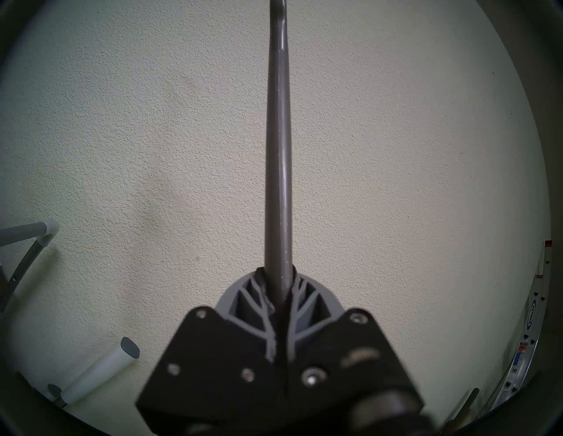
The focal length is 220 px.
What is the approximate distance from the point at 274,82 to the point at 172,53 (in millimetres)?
257

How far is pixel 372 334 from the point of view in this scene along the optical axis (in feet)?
0.219

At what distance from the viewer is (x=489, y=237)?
20.98 inches

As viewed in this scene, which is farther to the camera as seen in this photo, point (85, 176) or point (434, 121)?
point (434, 121)

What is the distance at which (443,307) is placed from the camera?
0.455 m

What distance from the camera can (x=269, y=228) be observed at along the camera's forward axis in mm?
107

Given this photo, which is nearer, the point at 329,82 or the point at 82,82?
the point at 82,82

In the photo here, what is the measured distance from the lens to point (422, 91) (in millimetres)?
420

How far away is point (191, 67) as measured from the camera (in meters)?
0.270

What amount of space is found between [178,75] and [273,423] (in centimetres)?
35.2

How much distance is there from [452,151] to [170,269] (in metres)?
0.628

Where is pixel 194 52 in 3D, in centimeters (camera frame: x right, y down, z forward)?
(-11.8, -22.9, 27.1)

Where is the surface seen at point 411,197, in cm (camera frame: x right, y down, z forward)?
(26.5, -3.2, 40.6)

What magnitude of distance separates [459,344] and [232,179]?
0.764m

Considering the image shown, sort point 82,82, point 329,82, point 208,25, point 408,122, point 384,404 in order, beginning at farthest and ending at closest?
1. point 408,122
2. point 329,82
3. point 208,25
4. point 82,82
5. point 384,404

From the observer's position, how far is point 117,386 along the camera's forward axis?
23.7 cm

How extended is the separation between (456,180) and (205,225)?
1.846 ft

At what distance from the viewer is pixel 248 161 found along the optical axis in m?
0.301

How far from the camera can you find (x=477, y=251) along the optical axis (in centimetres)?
50.6

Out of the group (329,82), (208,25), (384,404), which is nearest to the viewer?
(384,404)

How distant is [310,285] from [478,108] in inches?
31.42

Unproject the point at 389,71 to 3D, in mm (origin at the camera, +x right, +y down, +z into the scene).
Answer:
(225, -288, 387)

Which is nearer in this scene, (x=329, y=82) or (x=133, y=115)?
(x=133, y=115)
